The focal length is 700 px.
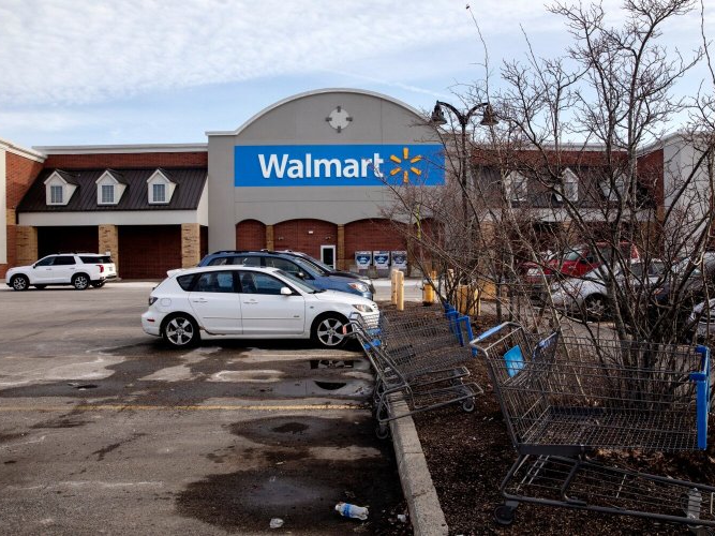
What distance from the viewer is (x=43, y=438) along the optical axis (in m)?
6.67

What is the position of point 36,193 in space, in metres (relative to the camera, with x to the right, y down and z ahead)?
(-18.17, -4.22, 40.32)

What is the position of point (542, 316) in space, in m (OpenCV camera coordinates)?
(1.90, 0.50, 7.19)

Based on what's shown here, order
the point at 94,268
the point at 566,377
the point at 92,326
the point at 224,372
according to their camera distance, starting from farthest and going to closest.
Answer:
1. the point at 94,268
2. the point at 92,326
3. the point at 224,372
4. the point at 566,377

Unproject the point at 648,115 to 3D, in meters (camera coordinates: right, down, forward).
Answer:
(2.17, -1.14, 5.22)

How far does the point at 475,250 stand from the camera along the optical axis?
8.62m

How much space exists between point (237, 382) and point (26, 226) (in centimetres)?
3452

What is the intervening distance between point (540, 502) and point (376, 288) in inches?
972

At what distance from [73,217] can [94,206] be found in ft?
4.19

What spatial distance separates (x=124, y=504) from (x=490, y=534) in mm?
2578

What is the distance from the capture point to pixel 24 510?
4.85 meters

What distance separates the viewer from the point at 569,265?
710cm

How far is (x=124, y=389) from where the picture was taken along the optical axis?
895cm

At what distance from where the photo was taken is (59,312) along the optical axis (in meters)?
19.5

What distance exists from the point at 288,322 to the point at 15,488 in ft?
22.4

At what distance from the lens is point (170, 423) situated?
7.21 meters

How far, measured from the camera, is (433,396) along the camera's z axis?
740 cm

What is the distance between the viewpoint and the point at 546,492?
446 cm

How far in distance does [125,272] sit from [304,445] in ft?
124

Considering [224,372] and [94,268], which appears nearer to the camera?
[224,372]

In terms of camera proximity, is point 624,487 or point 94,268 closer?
point 624,487

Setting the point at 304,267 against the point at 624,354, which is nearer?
the point at 624,354

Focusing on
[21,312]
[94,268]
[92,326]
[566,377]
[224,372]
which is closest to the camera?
[566,377]
